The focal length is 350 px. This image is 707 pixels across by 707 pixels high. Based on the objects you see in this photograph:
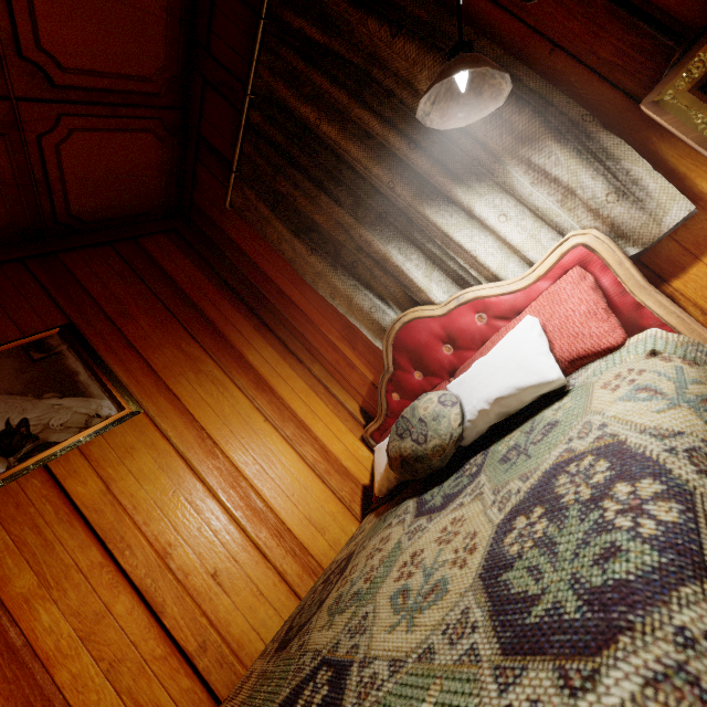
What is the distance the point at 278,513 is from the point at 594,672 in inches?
63.2

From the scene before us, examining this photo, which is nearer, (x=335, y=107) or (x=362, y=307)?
(x=335, y=107)

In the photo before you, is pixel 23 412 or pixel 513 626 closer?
pixel 513 626

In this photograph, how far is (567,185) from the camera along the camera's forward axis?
3.60 feet

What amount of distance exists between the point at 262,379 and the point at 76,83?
1697mm

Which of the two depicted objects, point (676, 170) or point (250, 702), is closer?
point (250, 702)

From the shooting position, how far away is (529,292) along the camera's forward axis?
126 cm

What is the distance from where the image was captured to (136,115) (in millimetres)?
1964

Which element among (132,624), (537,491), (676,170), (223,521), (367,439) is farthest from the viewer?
(367,439)

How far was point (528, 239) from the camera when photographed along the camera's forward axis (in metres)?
1.25

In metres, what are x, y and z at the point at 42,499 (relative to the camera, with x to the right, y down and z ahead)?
(-1.24, 0.58, 1.41)

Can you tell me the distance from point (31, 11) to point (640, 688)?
2526 mm

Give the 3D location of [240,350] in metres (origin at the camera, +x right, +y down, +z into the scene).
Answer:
(-0.71, -0.02, 2.21)

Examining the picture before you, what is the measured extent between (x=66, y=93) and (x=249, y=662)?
2641 millimetres

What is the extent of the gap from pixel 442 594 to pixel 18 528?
1.59 m

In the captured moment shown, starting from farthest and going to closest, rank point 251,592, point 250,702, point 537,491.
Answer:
point 251,592
point 250,702
point 537,491

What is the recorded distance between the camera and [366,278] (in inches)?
70.9

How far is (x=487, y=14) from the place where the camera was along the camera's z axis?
1145 mm

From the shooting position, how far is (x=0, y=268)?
188cm

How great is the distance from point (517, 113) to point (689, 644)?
1.29 m

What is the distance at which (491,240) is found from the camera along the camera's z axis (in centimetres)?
136

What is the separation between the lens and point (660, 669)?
0.32 metres

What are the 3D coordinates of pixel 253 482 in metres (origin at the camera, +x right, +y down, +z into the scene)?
(-0.51, 0.65, 1.79)
